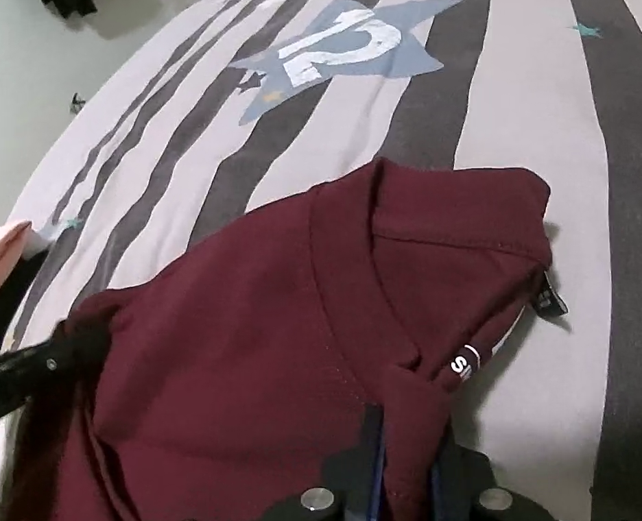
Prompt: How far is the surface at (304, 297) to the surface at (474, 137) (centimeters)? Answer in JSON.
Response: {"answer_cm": 10.1}

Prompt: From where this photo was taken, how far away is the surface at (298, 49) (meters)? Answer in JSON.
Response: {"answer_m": 0.324}

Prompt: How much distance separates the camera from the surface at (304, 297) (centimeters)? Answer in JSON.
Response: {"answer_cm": 14.4}

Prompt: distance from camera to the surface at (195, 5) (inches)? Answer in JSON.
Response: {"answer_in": 30.7}

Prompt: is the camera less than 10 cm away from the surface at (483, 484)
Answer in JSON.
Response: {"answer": true}

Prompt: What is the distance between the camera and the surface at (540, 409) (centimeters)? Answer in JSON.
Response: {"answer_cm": 9.8}

